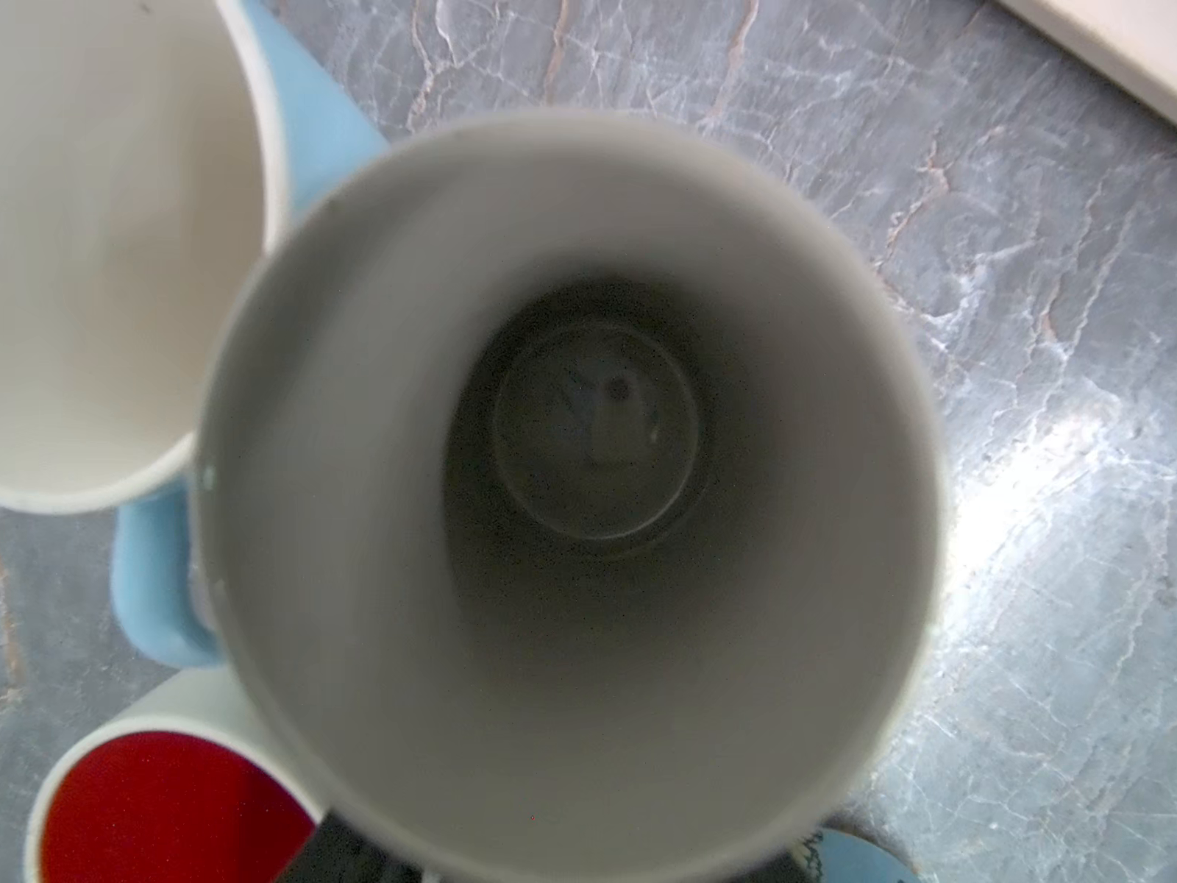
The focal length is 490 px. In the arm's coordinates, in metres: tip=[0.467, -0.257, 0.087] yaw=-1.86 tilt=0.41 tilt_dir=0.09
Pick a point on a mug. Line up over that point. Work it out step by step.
Mug: at (74, 157)
Spot straight below the gripper: (580, 572)
Gap right in the image ≈ -0.084 m
Gap up in the image ≈ 0.098 m
Image right, in the arm's axes = (cos(yaw), sin(yaw)) = (cos(-1.86), sin(-1.86)) = (-0.285, -0.958)
Image up, in the arm's axes = (-sin(yaw), cos(yaw)) = (0.958, -0.285)
Move = gap right × image right + gap up × image up = -0.084 × (-0.285, -0.958) + 0.098 × (0.958, -0.285) = (0.118, 0.053) m
New position = tip + move = (0.467, -0.257) + (0.118, 0.053) = (0.585, -0.204) m
Length of the move = √(0.118² + 0.053²) = 0.129 m
Lined up before moving (within 0.02 m)? 0.129 ≥ 0.02, so no
